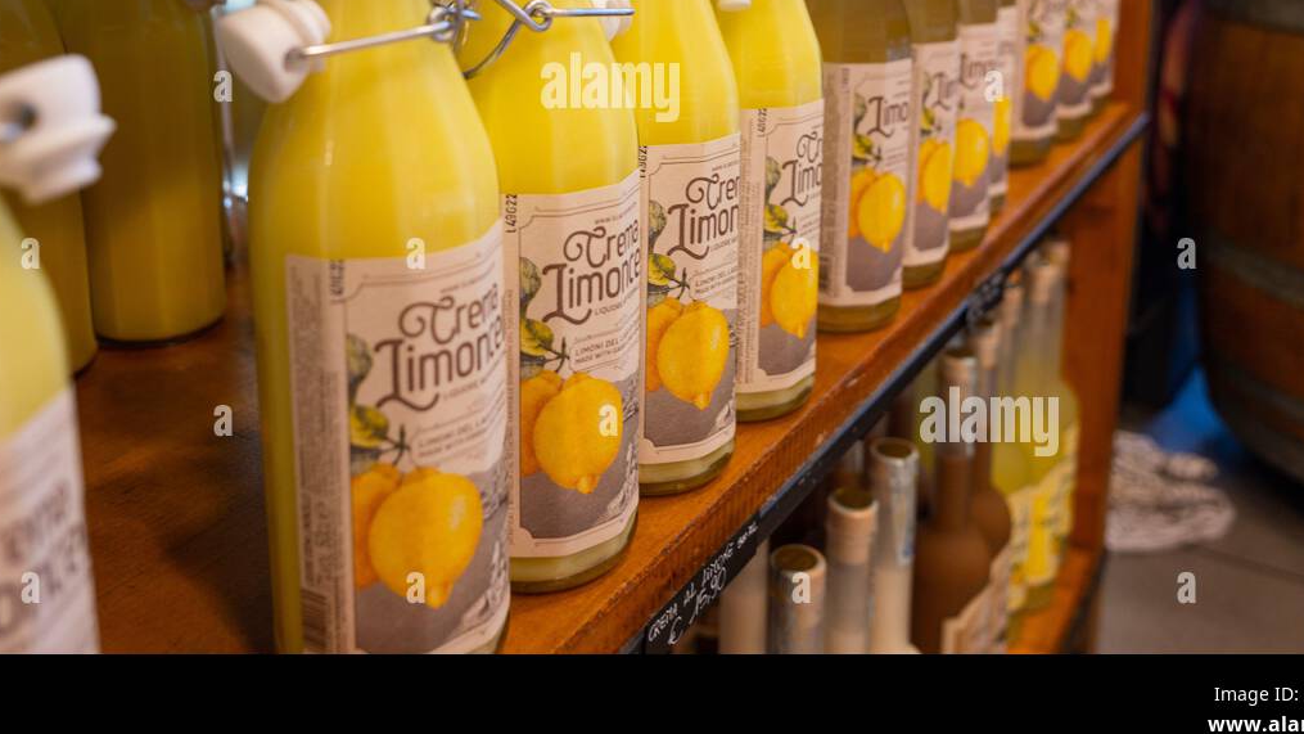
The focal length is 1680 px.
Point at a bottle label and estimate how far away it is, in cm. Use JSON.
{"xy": [400, 450], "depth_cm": 50.8}
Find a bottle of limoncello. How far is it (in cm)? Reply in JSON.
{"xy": [377, 243], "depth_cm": 49.5}
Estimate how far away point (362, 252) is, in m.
0.495
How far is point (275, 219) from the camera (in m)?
0.505
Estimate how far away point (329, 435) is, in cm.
50.8
